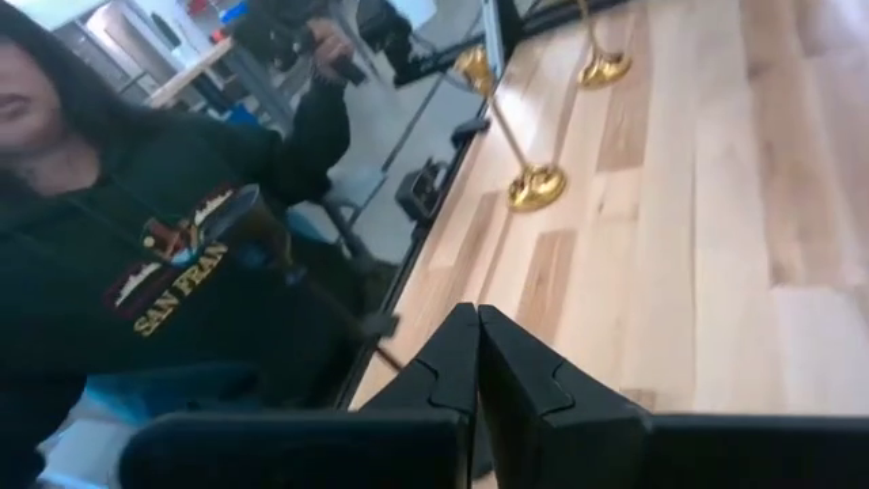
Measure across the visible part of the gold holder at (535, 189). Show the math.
Actual span ≈ 16.5 cm
Opposite edges: (467, 50), (545, 206)
Span in pixels = √((545 − 467)² + (206 − 50)²) = 174 px
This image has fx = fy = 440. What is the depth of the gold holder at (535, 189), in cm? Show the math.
Distance = focal length × actual span ÷ span in pixels = 440 × 16.5 ÷ 174 = 41.7 cm
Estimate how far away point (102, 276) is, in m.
0.393
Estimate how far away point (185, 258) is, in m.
0.432
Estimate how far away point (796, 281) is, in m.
0.274
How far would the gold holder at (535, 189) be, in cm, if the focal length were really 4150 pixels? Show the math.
Distance = focal length × actual span ÷ span in pixels = 4150 × 16.5 ÷ 174 = 393.5 cm
